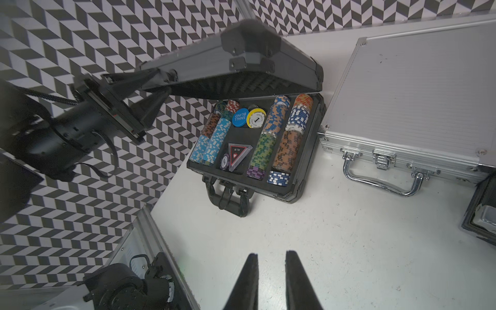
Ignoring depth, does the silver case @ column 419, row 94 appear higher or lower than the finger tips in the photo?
higher
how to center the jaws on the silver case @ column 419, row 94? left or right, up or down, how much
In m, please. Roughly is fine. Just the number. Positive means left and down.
(-0.22, -0.06)
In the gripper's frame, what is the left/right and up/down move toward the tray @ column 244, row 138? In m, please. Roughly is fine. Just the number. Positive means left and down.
(0.03, 0.06)
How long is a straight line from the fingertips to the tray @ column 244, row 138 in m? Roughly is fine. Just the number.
0.33
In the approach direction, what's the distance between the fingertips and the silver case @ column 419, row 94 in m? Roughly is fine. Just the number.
0.19
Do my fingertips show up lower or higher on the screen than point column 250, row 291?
higher
